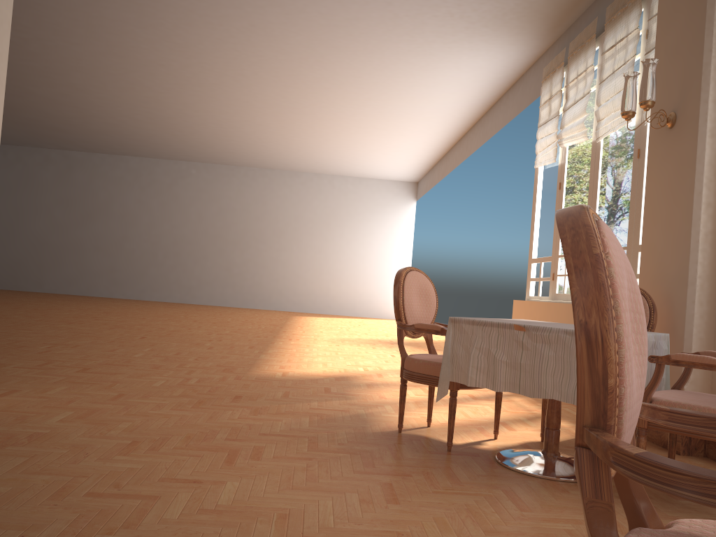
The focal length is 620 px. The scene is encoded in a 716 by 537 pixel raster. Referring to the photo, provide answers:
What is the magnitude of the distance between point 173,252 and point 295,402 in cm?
1426

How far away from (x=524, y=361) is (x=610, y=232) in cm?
185

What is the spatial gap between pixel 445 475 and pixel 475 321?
698 mm

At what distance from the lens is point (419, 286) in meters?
3.59

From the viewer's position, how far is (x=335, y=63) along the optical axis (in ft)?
29.3

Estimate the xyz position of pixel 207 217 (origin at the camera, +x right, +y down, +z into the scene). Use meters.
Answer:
(-4.26, -1.64, 17.51)

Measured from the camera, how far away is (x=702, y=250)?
3.45 metres

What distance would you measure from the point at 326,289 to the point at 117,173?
21.9 ft

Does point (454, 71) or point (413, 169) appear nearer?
point (454, 71)

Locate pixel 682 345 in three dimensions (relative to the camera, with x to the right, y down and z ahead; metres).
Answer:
(1.82, 0.39, 3.48)

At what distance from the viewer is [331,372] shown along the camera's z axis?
18.6 feet

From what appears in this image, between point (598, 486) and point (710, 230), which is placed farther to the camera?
point (710, 230)

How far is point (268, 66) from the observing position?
30.4 ft

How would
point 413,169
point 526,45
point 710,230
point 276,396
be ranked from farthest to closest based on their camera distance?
1. point 413,169
2. point 526,45
3. point 276,396
4. point 710,230

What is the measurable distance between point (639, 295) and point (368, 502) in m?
1.54

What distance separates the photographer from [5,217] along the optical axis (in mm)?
17143

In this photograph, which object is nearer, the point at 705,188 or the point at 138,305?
the point at 705,188

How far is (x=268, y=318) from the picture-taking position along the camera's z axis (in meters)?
13.4

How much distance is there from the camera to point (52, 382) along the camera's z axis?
13.4ft

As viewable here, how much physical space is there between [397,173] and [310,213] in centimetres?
275

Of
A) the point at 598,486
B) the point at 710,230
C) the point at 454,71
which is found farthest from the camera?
the point at 454,71

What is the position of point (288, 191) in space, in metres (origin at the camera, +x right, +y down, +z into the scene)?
(-1.98, -2.42, 17.68)

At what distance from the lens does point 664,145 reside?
12.6 feet
